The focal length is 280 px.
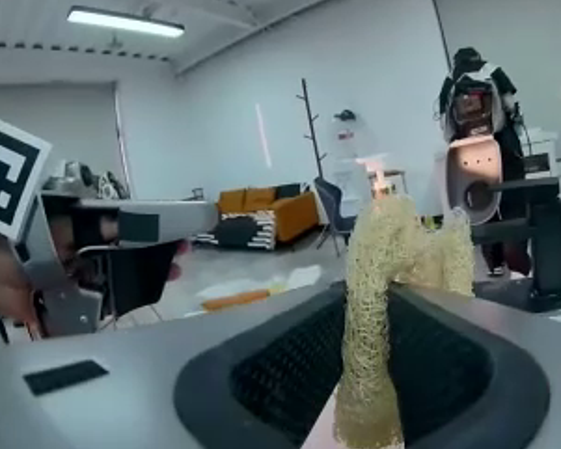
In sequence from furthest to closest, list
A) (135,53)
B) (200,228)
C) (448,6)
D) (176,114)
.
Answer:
(176,114) → (135,53) → (448,6) → (200,228)

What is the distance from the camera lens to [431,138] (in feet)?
7.774

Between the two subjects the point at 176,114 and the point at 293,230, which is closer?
the point at 293,230

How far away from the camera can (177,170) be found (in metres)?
4.546

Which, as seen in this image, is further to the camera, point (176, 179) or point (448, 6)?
point (176, 179)

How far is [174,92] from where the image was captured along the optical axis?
4338 millimetres

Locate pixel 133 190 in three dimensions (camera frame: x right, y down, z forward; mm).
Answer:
(-2162, -402, 4161)

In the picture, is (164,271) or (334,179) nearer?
(164,271)

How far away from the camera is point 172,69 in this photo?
4.244 m

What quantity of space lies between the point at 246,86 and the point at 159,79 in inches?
66.27

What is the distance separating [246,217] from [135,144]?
2.176 m

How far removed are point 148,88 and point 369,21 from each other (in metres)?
3.468

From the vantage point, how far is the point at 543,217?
274 millimetres

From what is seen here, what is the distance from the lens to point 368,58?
2.490m

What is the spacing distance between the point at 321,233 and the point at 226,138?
1.940 meters

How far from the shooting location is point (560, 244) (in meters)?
0.268

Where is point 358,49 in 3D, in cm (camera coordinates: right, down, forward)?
(75.4, -184.3, 251.4)

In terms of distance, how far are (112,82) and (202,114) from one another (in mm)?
1448

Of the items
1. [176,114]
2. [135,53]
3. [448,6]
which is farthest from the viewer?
[176,114]

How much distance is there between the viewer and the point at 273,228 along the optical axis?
3084 millimetres

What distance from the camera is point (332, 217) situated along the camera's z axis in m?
2.005

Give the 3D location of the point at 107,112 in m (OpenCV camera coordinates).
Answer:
(-2.616, -1.449, 3.850)

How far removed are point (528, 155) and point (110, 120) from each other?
5.098 m
